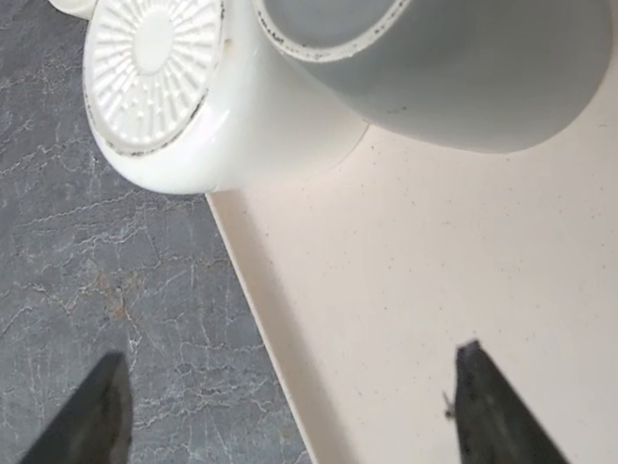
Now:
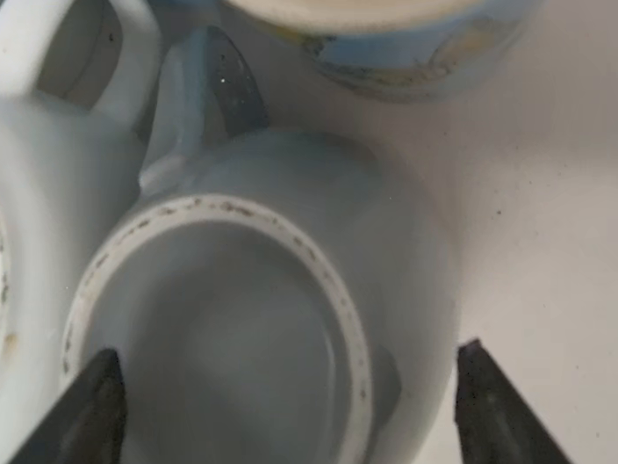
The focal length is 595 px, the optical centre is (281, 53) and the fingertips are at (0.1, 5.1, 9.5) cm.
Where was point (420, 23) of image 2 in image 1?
out of view
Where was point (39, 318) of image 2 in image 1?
[241, 20]
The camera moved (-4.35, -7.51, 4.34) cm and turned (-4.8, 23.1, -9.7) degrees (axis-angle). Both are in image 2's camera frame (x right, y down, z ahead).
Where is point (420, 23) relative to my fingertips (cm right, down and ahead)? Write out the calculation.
Match in image 1: out of view, so can't triangulate
Depth ≈ 8.3 cm
Right of the camera = (x − centre x) × depth ÷ focal length = (420 − 281) × 8.3 ÷ 595 = 1.9 cm
Down from the camera = (y − centre y) × depth ÷ focal length = (23 − 53) × 8.3 ÷ 595 = -0.4 cm
Offset = (right, down, depth) − fingertips = (1.9, -0.4, 8.3) − (0.1, 5.1, 9.5) = (1.8, -5.5, -1.2) cm
If I closed now, would that point be between the fingertips? no
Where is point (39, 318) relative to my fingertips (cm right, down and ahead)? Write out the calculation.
Match in image 1: (241, 20)
Lens distortion: small
With the camera's turn undone = (241, 20) rotated by (4.8, -23.1, 9.7) degrees = (-10, -67)
Shift in y = -67 − 318 = -385 px
Pixels from centre = -67 − 53 = -120 px
Depth = (focal length × move down − pixels from centre × move ahead) ÷ shift = (595 × (-7.51) − (-120) × 4.34) ÷ (-385) = (-4468.45 − (-520.8)) ÷ (-385) = -3947.65 ÷ (-385) = 10.3 cm
Right of the camera ≈ -4.2 cm
Down from the camera ≈ 4.3 cm
Offset = (right, down, depth) − fingertips = (-4.2, 4.3, 10.3) − (0.1, 5.1, 9.5) = (-4.3, -0.8, 0.8) cm
If I closed now, would that point be between the fingertips? maybe
